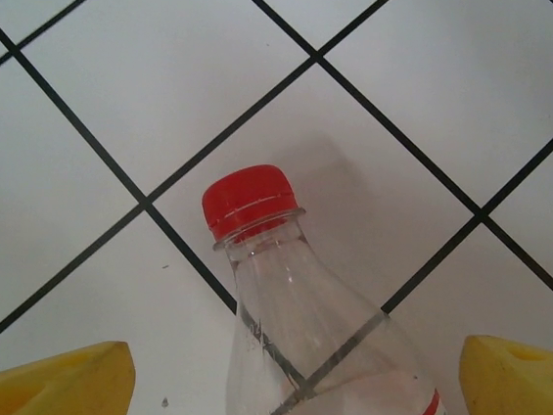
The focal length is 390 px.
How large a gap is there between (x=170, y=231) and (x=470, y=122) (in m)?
0.137

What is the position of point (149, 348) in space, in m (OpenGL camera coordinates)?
(-0.051, -0.056, -0.153)

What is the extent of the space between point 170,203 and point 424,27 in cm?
13.9

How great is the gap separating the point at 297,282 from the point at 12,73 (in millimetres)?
162

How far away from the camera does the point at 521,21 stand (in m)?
0.175

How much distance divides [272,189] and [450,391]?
0.342ft

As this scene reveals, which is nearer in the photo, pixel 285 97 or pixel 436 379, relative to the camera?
pixel 436 379

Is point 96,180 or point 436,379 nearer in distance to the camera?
point 436,379

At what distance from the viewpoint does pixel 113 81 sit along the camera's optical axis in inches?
7.02

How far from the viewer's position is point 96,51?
0.182m

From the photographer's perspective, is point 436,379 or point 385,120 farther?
point 385,120

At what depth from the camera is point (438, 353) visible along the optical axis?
147 mm

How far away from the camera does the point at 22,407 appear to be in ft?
0.205

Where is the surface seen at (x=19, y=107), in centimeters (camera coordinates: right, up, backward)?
(-11.7, 4.5, -17.8)

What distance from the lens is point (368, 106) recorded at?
0.557 ft

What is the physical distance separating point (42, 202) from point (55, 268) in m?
0.030

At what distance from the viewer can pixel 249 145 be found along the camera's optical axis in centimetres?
16.9

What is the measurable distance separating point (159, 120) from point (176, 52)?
0.034 meters

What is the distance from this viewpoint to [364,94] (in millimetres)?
171

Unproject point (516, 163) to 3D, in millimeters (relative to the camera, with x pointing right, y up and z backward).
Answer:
(102, 19, -161)

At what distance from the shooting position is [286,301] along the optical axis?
0.507 feet
